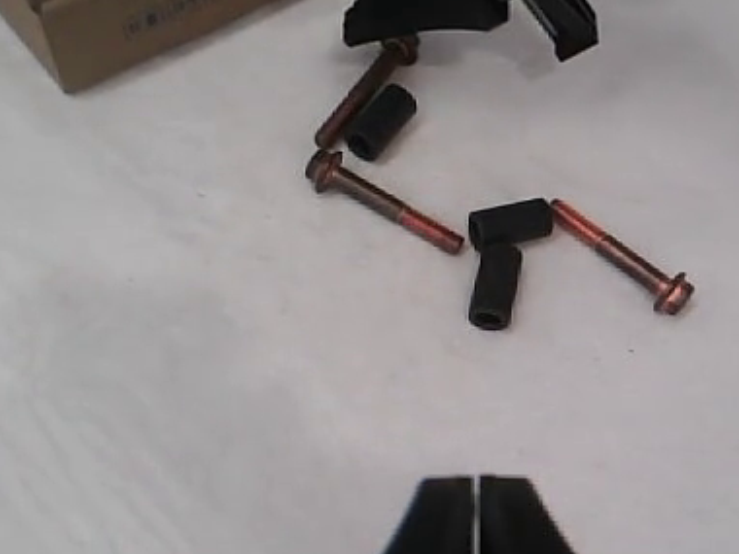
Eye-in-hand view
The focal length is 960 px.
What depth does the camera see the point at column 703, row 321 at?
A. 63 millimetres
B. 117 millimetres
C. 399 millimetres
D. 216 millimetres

C

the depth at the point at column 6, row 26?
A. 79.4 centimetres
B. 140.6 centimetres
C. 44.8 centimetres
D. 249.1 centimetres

C

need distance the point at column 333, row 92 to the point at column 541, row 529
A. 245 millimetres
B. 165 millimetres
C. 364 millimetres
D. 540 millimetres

C

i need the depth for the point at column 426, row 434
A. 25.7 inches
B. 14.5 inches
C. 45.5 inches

B

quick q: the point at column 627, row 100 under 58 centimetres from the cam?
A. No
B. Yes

B

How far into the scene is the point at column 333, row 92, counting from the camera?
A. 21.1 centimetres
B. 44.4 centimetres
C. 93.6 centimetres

B

